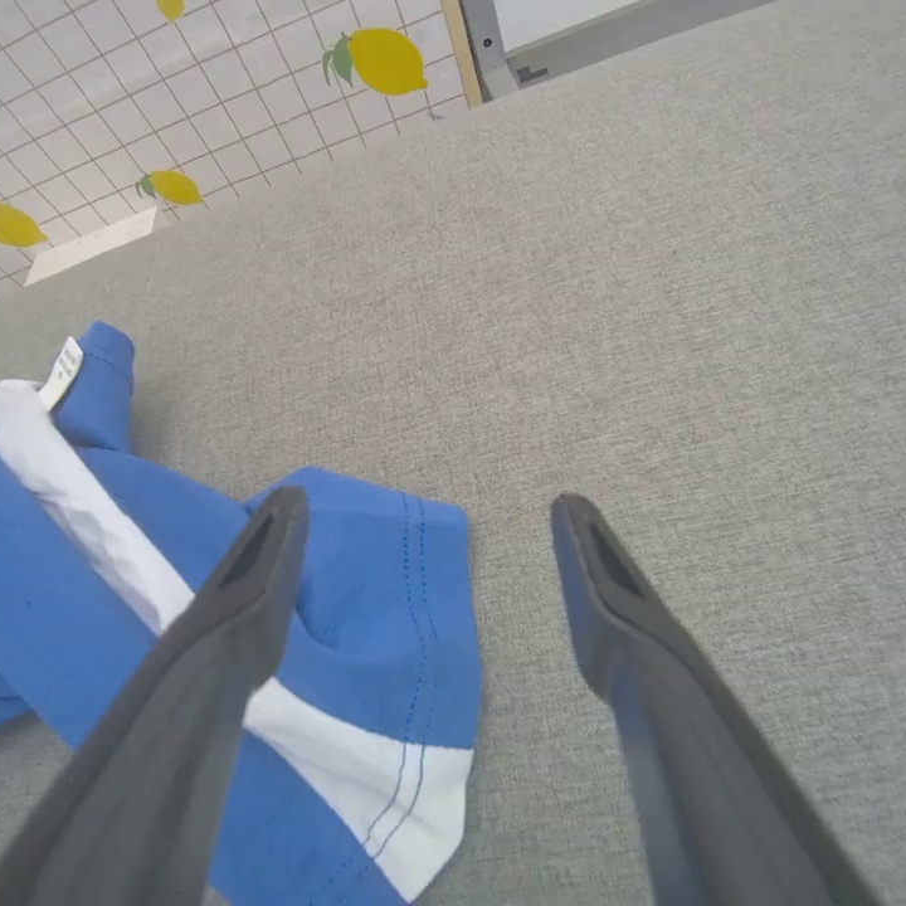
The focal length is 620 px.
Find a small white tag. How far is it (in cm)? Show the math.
Pixel: (68, 363)
Edge pixels: (44, 407), (78, 345)
Size in the image = sqrt((78 - 44)**2 + (407 - 345)**2) = 71 px
Actual size ~ 2.7 cm
Distance from the camera = focal length * actual size / size in the image = 620 * 2.7 / 71 = 23.6 cm
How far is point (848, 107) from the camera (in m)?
0.25
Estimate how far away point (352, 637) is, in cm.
17.2
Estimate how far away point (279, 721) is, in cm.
16.1
